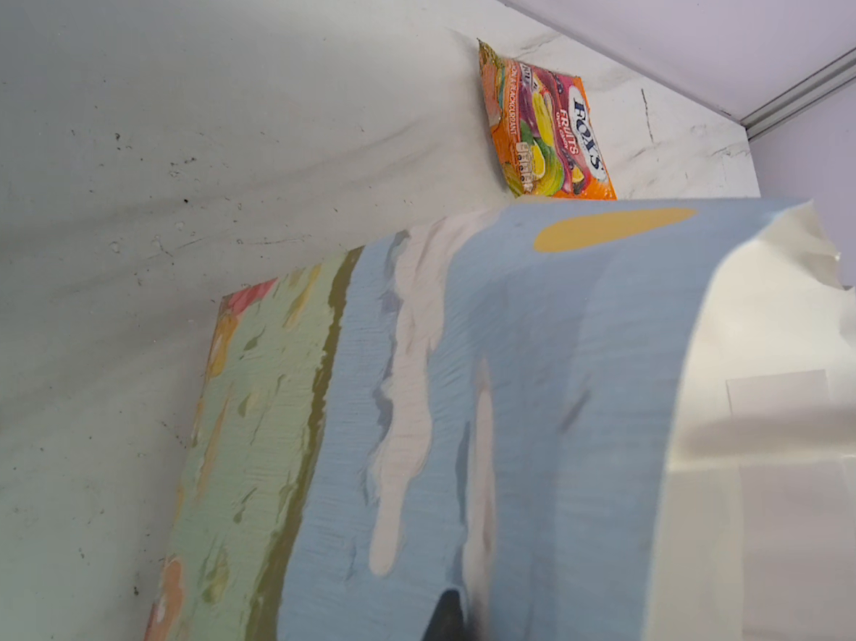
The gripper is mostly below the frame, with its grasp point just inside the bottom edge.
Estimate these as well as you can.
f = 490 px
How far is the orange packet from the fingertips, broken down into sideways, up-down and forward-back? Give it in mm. 42 mm to the right, 71 mm up, 429 mm forward.
